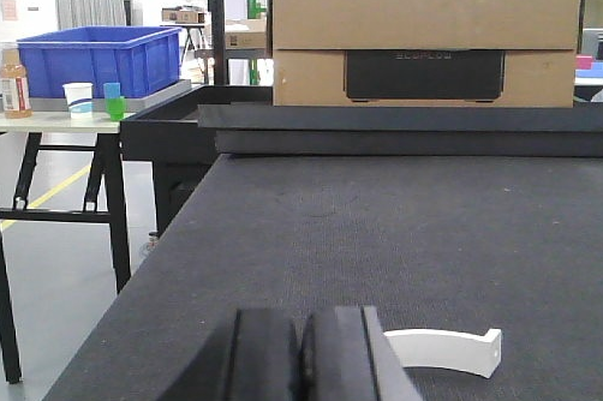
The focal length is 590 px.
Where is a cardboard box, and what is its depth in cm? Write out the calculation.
Location: (418, 33)
Edges: (272, 34), (577, 34)
Size in pixels = 577 - 272 = 305 px
Physical size ~ 47.7 cm
Distance = focal length * physical size / size in pixels = 590 * 47.7 / 305 = 92.3 cm
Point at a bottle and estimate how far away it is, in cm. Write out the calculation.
Location: (112, 89)
Edges: (112, 83), (118, 120)
Size in pixels = sqrt((118 - 112)**2 + (120 - 83)**2) = 37 px
Physical size ~ 9.0 cm
Distance = focal length * physical size / size in pixels = 590 * 9.0 / 37 = 143.5 cm
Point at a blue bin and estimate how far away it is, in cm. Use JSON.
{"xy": [138, 57], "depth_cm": 158.8}
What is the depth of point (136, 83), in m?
1.58
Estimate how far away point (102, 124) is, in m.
1.42
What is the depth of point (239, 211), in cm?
73.2
